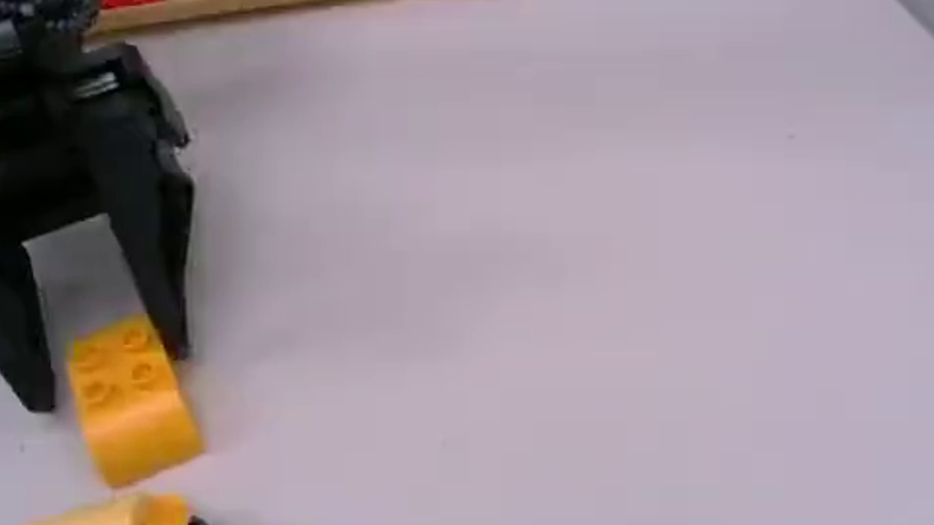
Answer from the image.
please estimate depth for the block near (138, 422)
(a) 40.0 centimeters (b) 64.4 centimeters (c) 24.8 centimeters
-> c
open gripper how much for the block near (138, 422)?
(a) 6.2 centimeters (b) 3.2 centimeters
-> b
